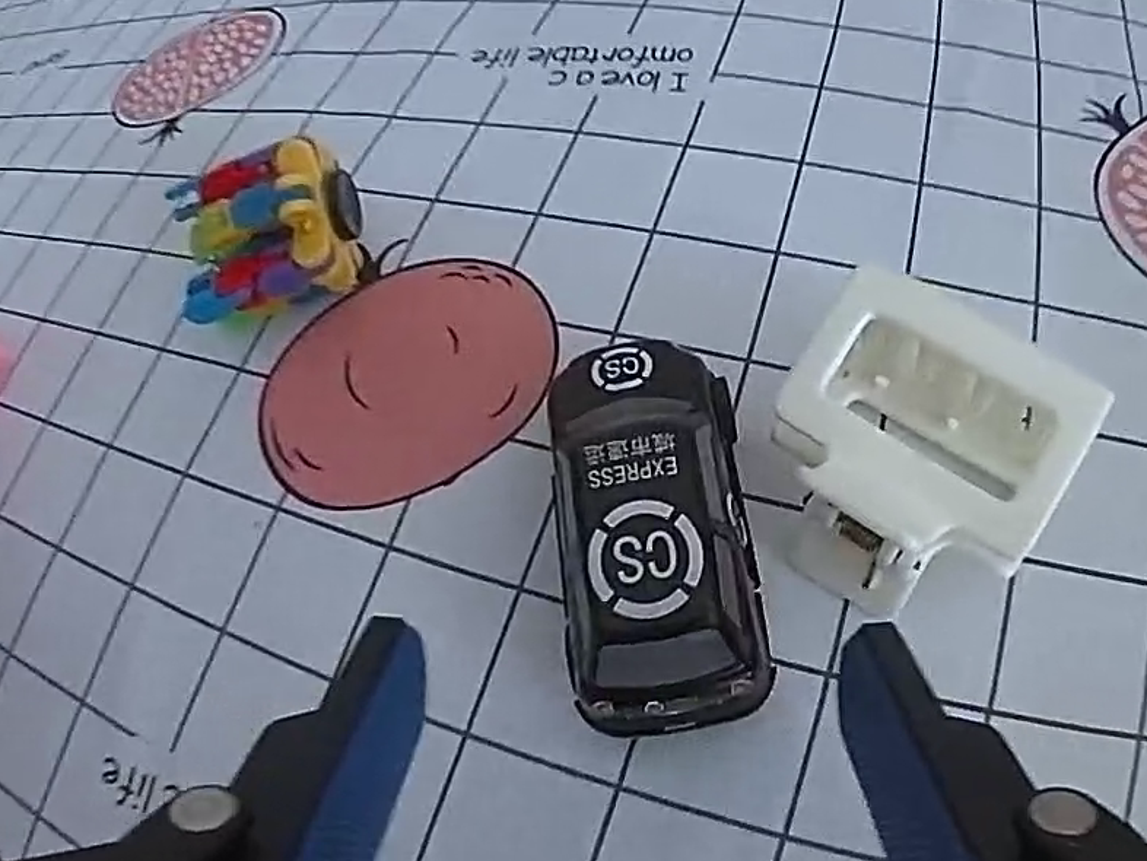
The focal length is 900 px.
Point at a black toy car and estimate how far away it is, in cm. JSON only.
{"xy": [660, 540], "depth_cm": 12.8}
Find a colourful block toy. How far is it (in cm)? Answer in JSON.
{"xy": [273, 234], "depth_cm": 18.2}
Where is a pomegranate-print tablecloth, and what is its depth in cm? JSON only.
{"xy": [901, 132], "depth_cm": 19.3}
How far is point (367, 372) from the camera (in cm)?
18.0
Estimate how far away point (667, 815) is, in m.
0.128
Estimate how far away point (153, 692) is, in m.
0.150
